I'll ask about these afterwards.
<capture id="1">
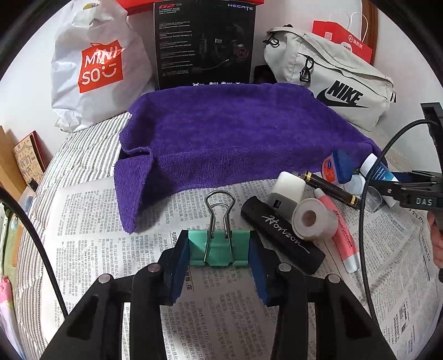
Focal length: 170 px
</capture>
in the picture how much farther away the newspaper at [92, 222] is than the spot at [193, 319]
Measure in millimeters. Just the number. 41
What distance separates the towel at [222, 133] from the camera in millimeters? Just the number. 212
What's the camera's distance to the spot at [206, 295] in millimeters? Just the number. 99
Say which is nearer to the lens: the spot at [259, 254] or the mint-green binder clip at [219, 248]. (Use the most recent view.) spot at [259, 254]
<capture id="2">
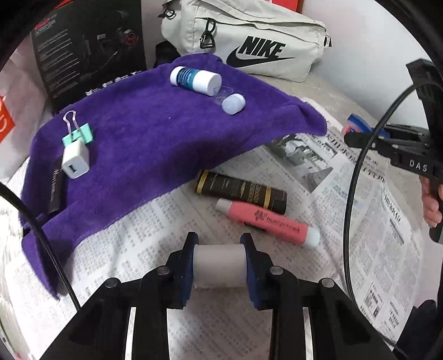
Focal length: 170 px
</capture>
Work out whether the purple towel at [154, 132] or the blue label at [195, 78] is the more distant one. blue label
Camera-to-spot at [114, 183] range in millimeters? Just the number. 106
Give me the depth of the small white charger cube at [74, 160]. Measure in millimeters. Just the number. 129
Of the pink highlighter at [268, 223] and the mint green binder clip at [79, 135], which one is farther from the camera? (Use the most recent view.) mint green binder clip
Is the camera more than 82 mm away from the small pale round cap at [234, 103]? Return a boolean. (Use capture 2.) True
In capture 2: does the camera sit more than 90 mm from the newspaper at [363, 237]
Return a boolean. True
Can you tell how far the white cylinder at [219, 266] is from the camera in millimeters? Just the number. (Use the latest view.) 90
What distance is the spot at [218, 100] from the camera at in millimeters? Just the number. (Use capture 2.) 230
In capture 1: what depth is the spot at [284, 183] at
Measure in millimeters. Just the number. 131
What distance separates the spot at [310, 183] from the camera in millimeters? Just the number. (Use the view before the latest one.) 156
